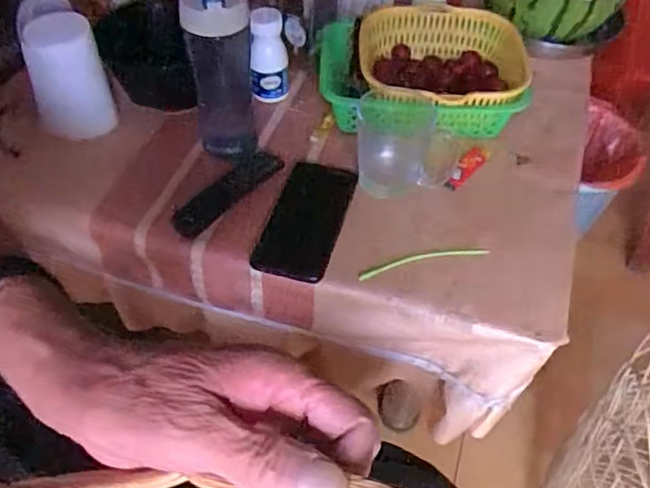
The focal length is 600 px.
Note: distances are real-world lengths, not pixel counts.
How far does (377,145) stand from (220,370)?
1.573 feet

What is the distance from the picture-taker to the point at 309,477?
0.228m

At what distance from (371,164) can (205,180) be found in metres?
0.189

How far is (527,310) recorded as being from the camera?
1.890ft

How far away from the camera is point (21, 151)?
71.1 cm

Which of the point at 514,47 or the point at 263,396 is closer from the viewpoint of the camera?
the point at 263,396

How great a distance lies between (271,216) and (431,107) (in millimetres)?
216

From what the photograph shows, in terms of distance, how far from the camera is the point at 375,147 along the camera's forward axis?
68.0 centimetres

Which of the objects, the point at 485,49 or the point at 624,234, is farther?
the point at 624,234

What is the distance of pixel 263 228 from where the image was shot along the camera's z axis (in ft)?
2.113

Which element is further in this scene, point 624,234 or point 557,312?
point 624,234

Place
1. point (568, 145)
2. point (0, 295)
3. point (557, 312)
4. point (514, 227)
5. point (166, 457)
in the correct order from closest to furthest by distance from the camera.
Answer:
point (166, 457), point (0, 295), point (557, 312), point (514, 227), point (568, 145)

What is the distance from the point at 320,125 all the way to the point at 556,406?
22.58 inches

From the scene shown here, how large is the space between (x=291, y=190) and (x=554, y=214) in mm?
292

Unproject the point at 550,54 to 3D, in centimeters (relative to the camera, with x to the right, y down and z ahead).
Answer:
(31.2, -26.2, 83.4)

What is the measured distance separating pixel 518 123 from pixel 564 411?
46.1 cm

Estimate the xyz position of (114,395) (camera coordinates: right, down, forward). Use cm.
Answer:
(-8.4, 6.0, 23.7)

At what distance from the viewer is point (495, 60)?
78.6 centimetres

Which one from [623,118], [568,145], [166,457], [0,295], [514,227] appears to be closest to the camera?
[166,457]

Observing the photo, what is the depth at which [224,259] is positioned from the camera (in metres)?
0.620

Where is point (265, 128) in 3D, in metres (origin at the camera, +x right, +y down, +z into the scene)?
(-0.073, -0.141, 0.733)

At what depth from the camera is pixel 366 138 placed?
2.244 ft

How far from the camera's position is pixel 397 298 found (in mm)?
582
